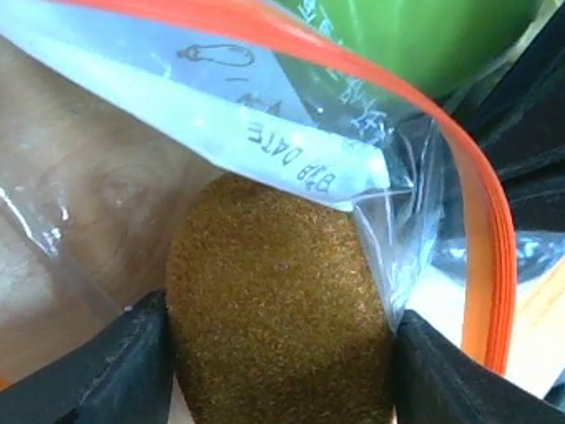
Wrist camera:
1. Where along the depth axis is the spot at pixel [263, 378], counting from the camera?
~12.1 cm
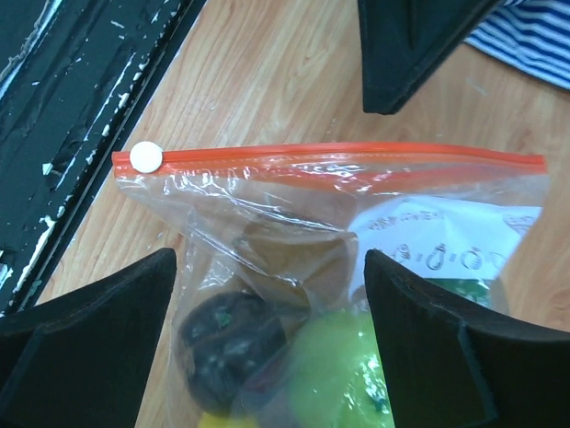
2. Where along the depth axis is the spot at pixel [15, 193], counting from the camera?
~21.7 cm
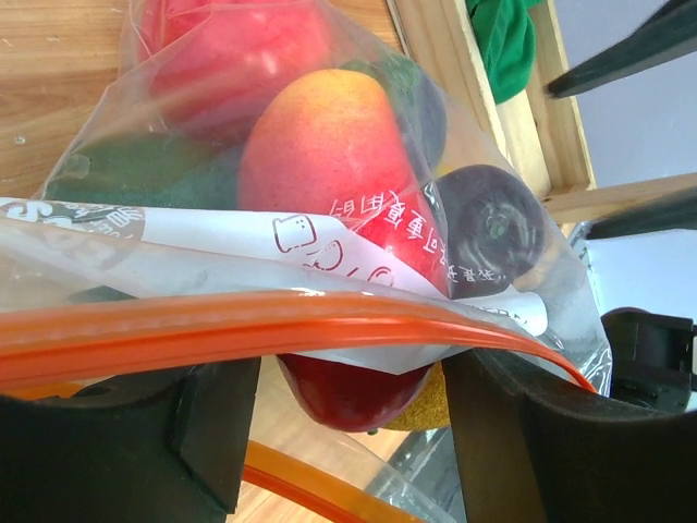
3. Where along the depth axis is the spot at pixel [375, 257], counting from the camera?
~11.5 cm
